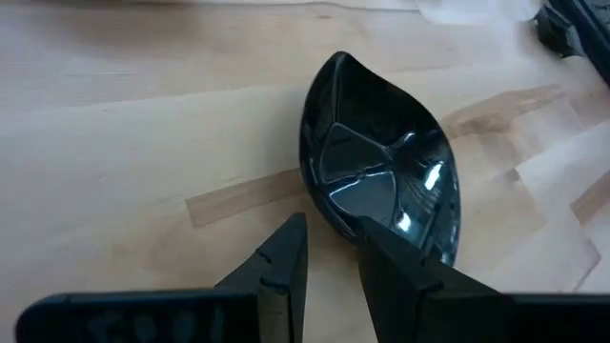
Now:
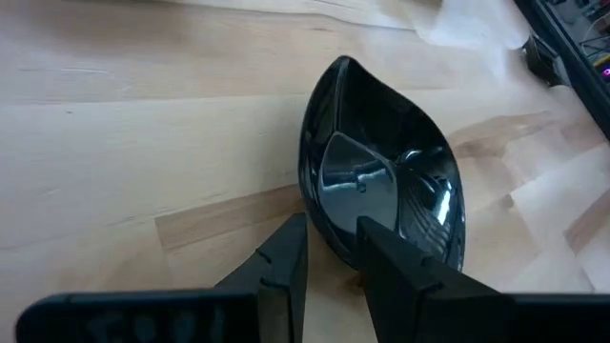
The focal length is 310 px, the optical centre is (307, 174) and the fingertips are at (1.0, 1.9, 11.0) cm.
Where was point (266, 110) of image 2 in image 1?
[276, 99]
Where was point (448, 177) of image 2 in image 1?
[441, 158]
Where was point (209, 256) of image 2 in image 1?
[234, 231]
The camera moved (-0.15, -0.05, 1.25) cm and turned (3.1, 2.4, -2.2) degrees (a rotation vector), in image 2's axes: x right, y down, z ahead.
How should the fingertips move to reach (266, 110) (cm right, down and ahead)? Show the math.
In image 1: (276, 99)
Lens distortion: small
With the camera's turn undone = (276, 99) rotated by (-3.1, -2.4, 2.2) degrees = (266, 115)
Shift in y = 115 − 110 = 5 px, too small to triangulate
Depth by eye ≈ 13.7 cm
Right of the camera = (x − centre x) × depth / focal length = (266 − 307) × 13.7 / 310 = -1.8 cm
Down from the camera = (y − centre y) × depth / focal length = (110 − 174) × 13.7 / 310 = -2.8 cm
Offset = (right, down, depth) − fingertips = (-1.8, -2.8, 13.7) − (1.0, 1.9, 11.0) = (-2.8, -4.7, 2.7) cm
Would closing now pinch that exact spot? no
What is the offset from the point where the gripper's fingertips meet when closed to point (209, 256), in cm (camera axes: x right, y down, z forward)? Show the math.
In image 1: (234, 231)
Lens distortion: small
With the camera's turn undone = (234, 231) rotated by (-3.1, -2.4, 2.2) degrees = (217, 246)
Shift in y = 246 − 256 = -10 px
Pixels from centre = 246 − 174 = 72 px
Depth = (focal length × move down − pixels from centre × move ahead) / shift = (310 × (-0.05) − 72 × 1.25) / (-10) = (-15.5 − 90) / (-10) = -105.5 / (-10) = 10.6 cm
Right of the camera = (x − centre x) × depth / focal length = (209 − 307) × 10.6 / 310 = -3.4 cm
Down from the camera = (y − centre y) × depth / focal length = (256 − 174) × 10.6 / 310 = 2.8 cm
Offset = (right, down, depth) − fingertips = (-3.4, 2.8, 10.6) − (1.0, 1.9, 11.0) = (-4.4, 0.9, -0.4) cm
Would closing now pinch that exact spot? maybe
